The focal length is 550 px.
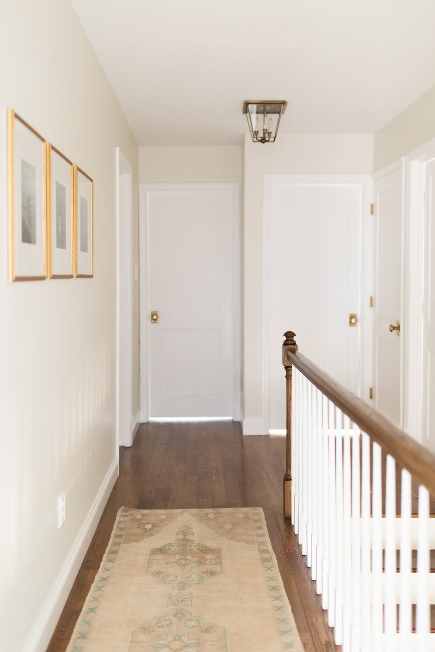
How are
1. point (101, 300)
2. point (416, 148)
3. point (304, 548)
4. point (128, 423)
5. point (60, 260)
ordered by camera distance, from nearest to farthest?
point (60, 260), point (304, 548), point (101, 300), point (416, 148), point (128, 423)

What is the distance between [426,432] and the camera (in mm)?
3670

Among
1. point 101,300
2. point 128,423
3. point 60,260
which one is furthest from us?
point 128,423

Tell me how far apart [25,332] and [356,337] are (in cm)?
340

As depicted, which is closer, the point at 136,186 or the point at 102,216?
the point at 102,216

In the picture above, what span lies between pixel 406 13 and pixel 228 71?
1001 mm

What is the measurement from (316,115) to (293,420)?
2.29m

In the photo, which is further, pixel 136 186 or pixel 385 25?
pixel 136 186

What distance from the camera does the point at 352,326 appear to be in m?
4.61

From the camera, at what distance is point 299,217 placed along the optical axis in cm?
455

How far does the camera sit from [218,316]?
501cm

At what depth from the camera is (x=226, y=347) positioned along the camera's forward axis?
5031 millimetres

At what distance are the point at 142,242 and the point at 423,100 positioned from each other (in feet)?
8.29

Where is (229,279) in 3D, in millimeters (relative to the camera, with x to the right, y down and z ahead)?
(107, -416, 4978)

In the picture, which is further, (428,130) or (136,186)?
(136,186)

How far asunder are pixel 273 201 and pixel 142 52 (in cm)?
193

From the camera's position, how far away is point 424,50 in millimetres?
2825

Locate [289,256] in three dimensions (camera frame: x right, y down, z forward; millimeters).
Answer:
(591, -575, 4561)

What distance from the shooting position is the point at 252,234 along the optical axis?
4475 mm

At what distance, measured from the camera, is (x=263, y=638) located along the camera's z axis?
193 centimetres

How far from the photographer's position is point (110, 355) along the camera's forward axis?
10.9ft

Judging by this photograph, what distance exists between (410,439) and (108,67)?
2630 mm

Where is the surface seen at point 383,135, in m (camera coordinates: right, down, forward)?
(1.26, -1.45, 4.23)
